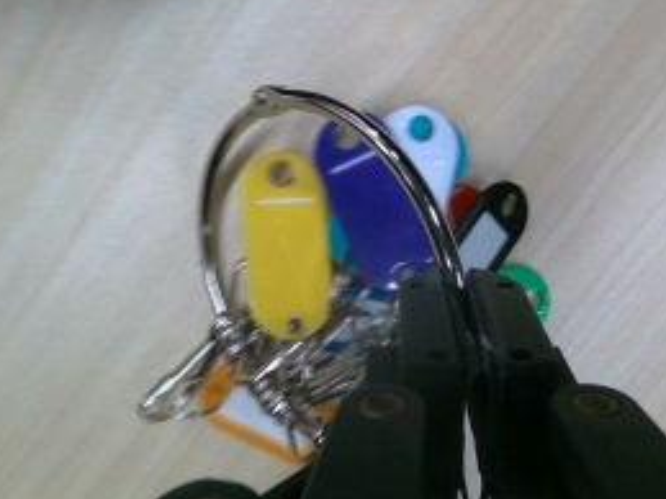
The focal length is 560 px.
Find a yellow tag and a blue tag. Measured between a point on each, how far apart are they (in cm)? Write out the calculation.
Yellow tag: at (284, 201), depth ≈ 13.7 cm
Blue tag: at (371, 204), depth ≈ 13.3 cm
Offset across the image ≈ 2.2 cm
Depth offset = 13.7 - 13.3 = 0.4 cm
Distance = √(offset across the image² + depth offset²) = √(2.2² + 0.4²) = 2.2 cm
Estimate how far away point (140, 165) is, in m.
0.145
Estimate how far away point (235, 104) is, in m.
0.145
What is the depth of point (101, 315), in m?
0.153
